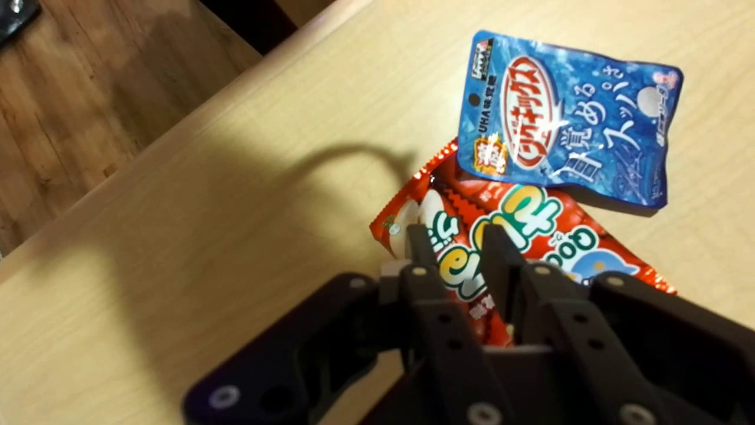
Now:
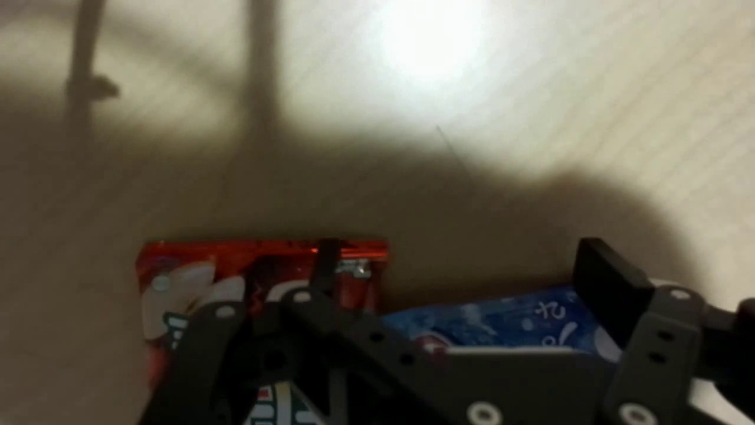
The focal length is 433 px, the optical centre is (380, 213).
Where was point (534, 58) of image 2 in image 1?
[677, 48]
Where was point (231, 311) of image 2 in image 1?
on the gripper
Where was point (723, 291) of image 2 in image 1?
out of view
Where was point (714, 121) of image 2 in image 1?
out of view
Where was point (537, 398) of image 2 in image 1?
on the gripper
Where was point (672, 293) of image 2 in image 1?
on the gripper
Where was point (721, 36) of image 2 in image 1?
out of view
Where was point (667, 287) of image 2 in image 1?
on the gripper
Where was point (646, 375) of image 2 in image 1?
on the gripper
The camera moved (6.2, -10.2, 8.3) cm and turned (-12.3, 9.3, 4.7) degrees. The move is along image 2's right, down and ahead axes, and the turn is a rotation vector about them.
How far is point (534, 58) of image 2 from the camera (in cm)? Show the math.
Same point in image 1: (677, 48)
Lens distortion: small
With the camera's turn undone = (677, 48) rotated by (12.3, -9.3, -4.7) degrees = (592, -70)
Disparity in y = -70 - 58 = -128 px
Pixels from centre = -70 - 213 = -283 px
Depth = (focal length * move down - pixels from centre * move ahead) / disparity = (433 * (-10.2) - (-283) * 8.3) / (-128) = (-4416.6 - (-2348.9)) / (-128) = -2067.7 / (-128) = 16.2 cm
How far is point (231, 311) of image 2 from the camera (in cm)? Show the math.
Same point in image 1: it moves with the camera, so can't triangulate
Estimated depth: about 10.7 cm
